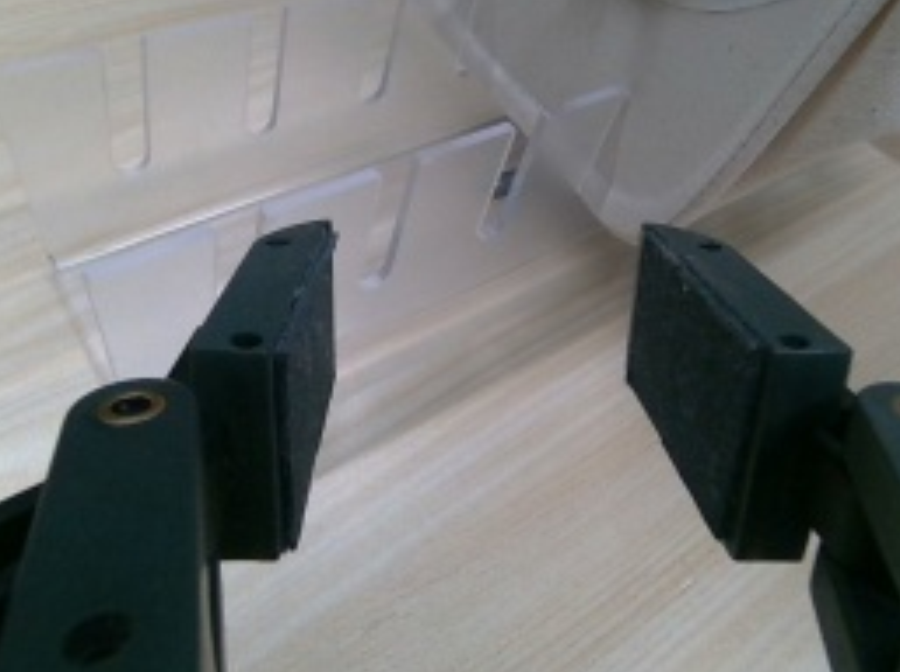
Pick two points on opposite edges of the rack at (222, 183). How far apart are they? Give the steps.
Real size ~ 13.1 cm
Opposite edges: (36, 230), (512, 126)
Size in the image = sqrt((512 - 36)**2 + (230 - 126)**2) = 487 px
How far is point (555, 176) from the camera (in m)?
0.214
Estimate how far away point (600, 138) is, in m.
0.211
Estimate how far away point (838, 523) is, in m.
0.076
